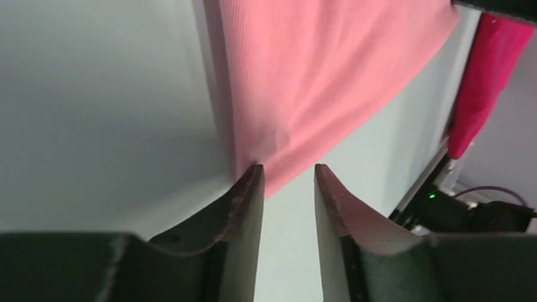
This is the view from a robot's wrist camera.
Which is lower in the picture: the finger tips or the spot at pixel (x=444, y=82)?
the finger tips

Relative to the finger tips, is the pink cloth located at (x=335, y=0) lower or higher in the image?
higher

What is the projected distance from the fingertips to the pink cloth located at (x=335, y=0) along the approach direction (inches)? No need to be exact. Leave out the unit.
2

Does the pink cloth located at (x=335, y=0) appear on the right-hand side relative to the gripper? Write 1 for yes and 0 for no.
1

